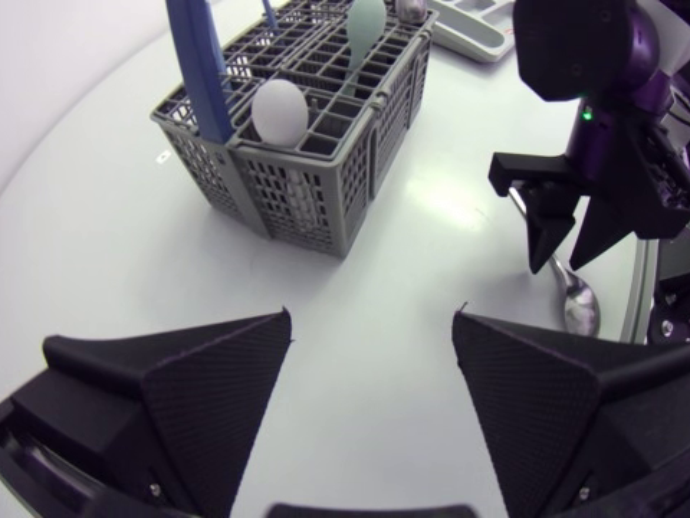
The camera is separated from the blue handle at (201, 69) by 4.8 in.
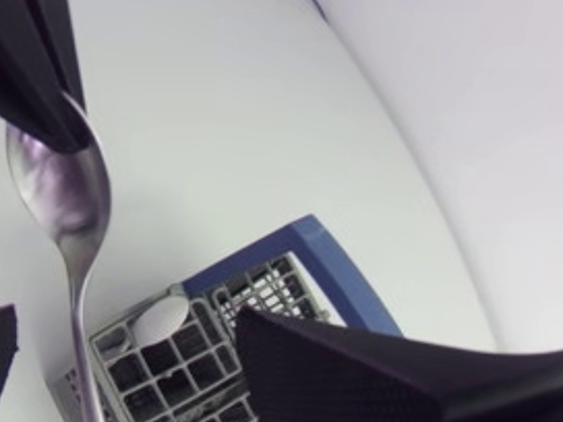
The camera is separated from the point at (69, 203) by 5.8 in.
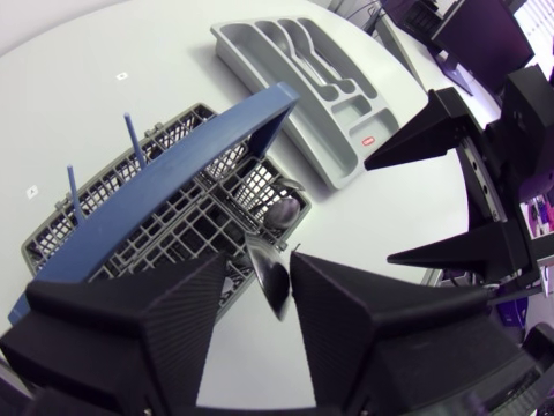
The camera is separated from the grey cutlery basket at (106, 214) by 3.4 in.
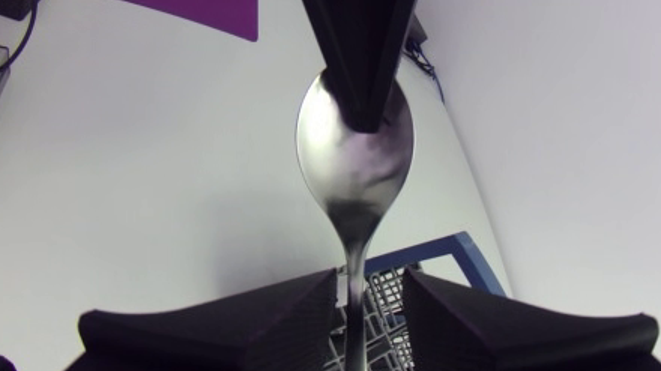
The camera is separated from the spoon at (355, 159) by 4.7 in.
